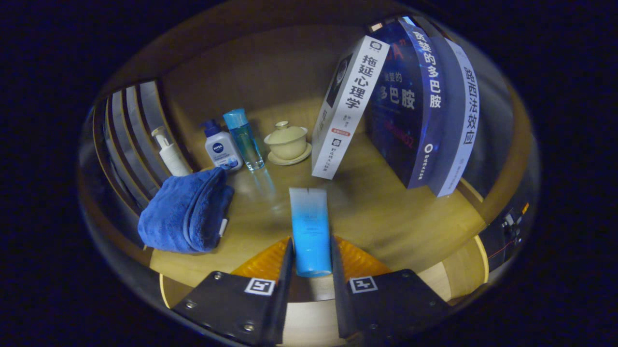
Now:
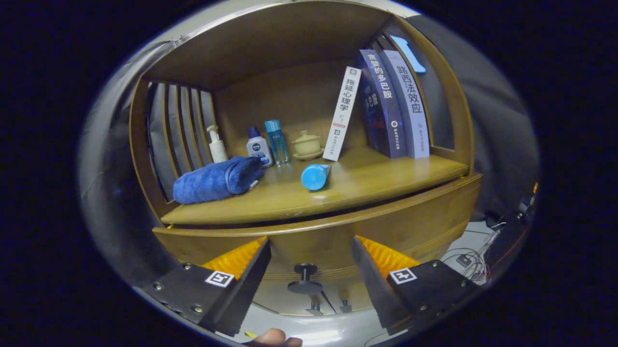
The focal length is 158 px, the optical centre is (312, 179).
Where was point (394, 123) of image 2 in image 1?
[428, 147]
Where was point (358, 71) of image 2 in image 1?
[384, 46]
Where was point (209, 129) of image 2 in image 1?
[155, 133]
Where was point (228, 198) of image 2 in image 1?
[200, 255]
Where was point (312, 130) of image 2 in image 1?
[294, 117]
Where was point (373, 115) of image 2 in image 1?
[393, 116]
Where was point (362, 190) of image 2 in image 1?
hidden
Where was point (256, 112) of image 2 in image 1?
[215, 95]
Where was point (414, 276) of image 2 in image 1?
on the gripper
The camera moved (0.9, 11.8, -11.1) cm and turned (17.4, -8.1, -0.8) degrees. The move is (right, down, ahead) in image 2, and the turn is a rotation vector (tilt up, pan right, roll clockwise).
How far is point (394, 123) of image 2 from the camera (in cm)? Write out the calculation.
Match in image 1: (428, 147)
Lens distortion: too large to triangulate
Depth by eye ≈ 24.3 cm
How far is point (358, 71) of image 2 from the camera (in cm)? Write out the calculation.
Match in image 1: (384, 46)
Lens distortion: too large to triangulate
Depth by eye ≈ 25.2 cm
